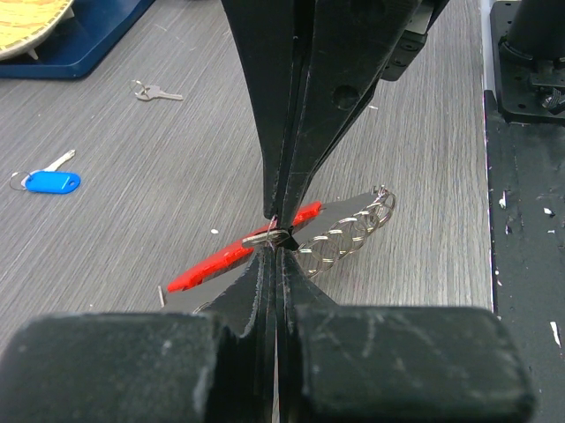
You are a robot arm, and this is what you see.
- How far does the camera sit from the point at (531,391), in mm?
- 30 mm
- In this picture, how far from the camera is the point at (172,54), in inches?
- 16.0 in
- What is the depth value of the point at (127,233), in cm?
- 26.3 cm
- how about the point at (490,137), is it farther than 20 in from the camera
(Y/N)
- N
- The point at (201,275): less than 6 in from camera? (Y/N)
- N
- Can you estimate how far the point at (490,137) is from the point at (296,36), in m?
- 0.254 m
